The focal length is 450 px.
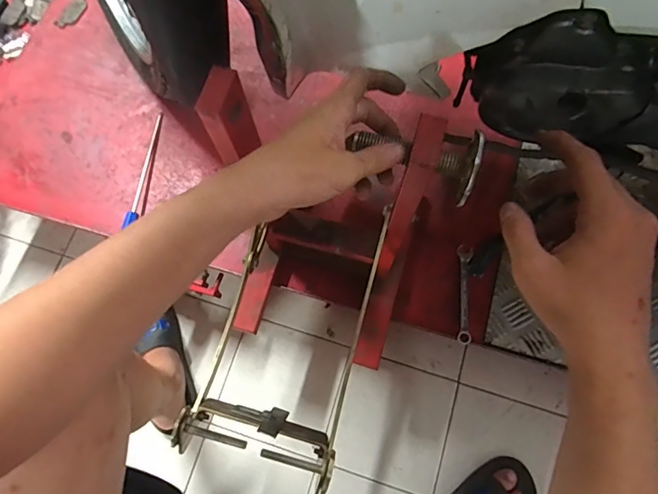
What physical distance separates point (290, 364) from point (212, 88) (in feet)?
1.931

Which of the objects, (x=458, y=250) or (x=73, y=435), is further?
(x=458, y=250)

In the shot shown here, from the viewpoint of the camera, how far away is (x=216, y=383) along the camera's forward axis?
2.626 feet

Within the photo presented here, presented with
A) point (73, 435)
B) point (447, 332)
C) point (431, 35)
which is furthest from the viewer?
point (447, 332)

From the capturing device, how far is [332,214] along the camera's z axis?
707 millimetres

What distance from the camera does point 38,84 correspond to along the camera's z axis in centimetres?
77.0

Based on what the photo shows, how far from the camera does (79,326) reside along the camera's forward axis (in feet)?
0.856

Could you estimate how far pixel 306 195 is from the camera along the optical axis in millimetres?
294

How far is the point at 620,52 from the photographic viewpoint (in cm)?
37.2

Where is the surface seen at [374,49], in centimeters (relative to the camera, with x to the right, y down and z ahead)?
(4.7, -20.4, 46.3)

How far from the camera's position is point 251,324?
629 millimetres

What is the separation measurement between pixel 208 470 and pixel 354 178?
65.8 centimetres

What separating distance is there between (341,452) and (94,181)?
0.615 m

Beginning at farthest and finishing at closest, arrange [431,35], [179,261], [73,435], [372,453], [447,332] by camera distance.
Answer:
1. [372,453]
2. [447,332]
3. [431,35]
4. [73,435]
5. [179,261]

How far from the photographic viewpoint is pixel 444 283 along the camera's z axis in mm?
665

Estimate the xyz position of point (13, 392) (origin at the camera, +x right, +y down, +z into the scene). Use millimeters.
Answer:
(-177, 82, 247)

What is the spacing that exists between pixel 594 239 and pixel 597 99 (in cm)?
19.3

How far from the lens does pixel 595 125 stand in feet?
1.417

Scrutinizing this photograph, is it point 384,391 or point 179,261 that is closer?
point 179,261

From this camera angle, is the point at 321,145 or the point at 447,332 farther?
the point at 447,332

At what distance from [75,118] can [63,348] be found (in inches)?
25.18

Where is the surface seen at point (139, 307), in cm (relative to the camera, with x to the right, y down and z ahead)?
(-11.9, 3.8, 27.8)

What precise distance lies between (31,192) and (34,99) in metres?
0.172
